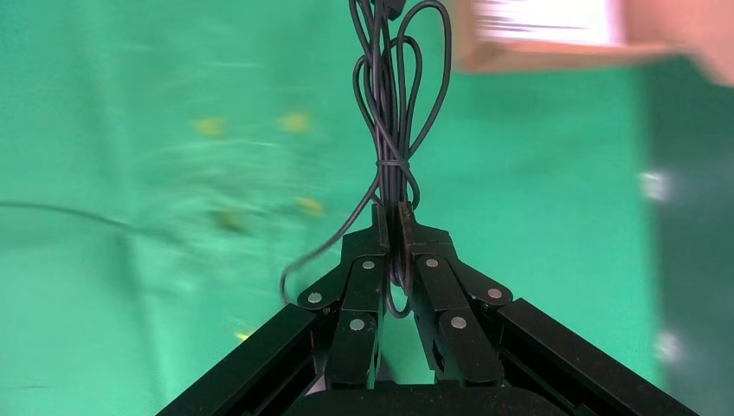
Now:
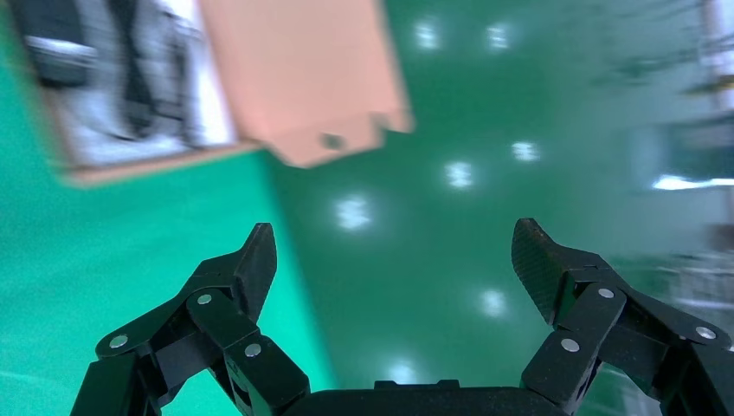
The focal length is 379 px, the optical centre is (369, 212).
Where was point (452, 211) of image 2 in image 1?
out of view
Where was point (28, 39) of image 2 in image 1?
out of view
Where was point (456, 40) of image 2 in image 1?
out of view
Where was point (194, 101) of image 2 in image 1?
out of view
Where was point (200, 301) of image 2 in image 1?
on the gripper
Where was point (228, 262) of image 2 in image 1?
on the gripper
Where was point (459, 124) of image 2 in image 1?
out of view
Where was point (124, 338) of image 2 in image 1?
on the gripper
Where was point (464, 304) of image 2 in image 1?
out of view
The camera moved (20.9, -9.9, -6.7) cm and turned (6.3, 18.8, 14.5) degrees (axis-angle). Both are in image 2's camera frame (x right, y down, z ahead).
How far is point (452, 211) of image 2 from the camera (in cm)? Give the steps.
Match in image 1: out of view, so can't triangulate
Depth ≈ 69.4 cm
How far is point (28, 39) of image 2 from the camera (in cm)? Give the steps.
Match in image 1: out of view, so can't triangulate
Depth ≈ 33.7 cm
